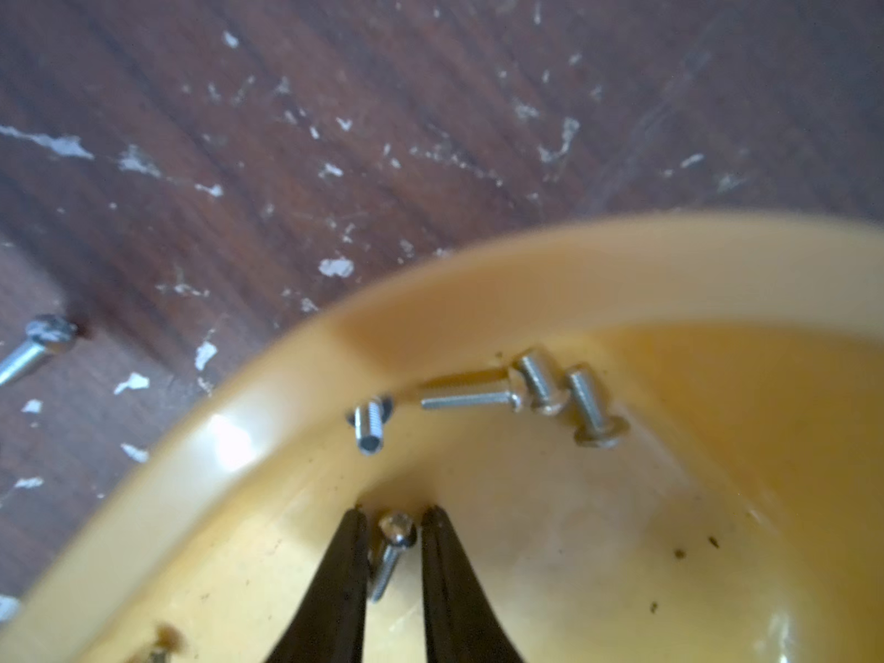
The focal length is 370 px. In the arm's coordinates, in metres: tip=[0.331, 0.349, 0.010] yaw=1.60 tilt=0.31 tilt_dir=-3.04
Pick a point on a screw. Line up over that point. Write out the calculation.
Screw: at (51, 332)
Going straight down, the gripper lands at: (390, 537)
Offset right in the picture ≈ -0.081 m
Offset up in the picture ≈ 0.048 m
Picture right, in the arm's axes = (cos(yaw), sin(yaw)) = (cos(1.60), sin(1.60)) = (-0.029, 1.000)
Picture up, in the arm's axes = (-sin(yaw), cos(yaw)) = (-1.000, -0.029)
Move = offset right * picture right + offset up * picture up = -0.081 * (-0.029, 1.000) + 0.048 * (-1.000, -0.029) = (-0.046, -0.082) m
Goal = tip + move = (0.331, 0.349) + (-0.046, -0.082) = (0.285, 0.267) m
Length of the move = sqrt((-0.046)^2 + (-0.082)^2) = 0.094 m
Already lined up (within 0.02 m)? 0.094 >= 0.02, so no
